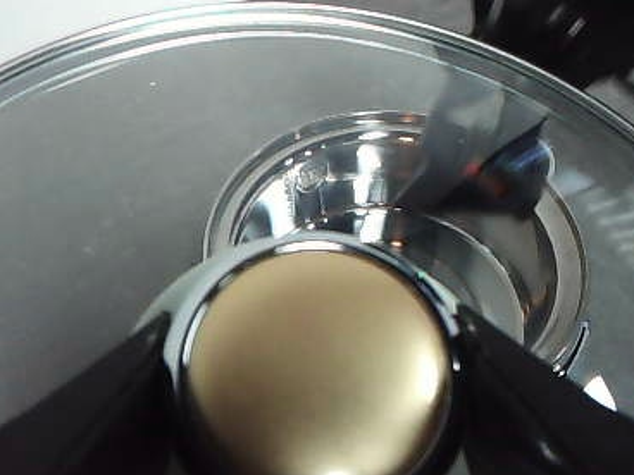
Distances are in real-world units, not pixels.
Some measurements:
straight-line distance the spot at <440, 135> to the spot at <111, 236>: 0.102 metres
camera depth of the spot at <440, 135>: 0.238 metres
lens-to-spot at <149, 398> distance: 0.115 metres
